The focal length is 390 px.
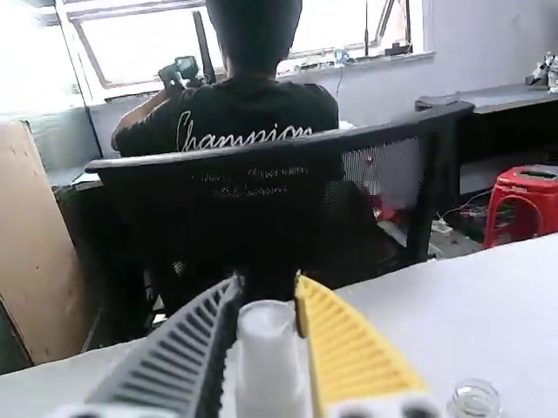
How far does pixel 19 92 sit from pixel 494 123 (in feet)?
6.68

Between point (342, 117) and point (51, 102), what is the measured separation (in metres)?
1.34

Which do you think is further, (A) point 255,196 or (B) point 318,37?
(B) point 318,37

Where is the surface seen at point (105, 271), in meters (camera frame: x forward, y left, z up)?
(1.511, 0.668, -0.237)

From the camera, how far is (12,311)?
926mm

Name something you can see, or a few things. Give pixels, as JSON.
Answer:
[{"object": "mesh chair", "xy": [392, 192]}]

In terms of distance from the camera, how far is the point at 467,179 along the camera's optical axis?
208.1 centimetres

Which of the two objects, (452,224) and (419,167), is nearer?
(419,167)

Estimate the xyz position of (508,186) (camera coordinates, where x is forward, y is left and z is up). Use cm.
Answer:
(155.1, -89.9, 8.8)

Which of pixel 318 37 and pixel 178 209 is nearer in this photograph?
pixel 178 209

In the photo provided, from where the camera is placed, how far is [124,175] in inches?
18.40

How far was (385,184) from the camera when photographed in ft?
1.83

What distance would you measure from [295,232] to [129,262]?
4.136 feet

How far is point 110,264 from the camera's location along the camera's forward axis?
1.58 meters

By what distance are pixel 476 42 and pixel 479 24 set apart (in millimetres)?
87

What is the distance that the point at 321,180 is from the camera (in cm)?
53.1

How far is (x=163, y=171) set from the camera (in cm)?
46.8

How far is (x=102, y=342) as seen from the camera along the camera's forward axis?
1352 mm
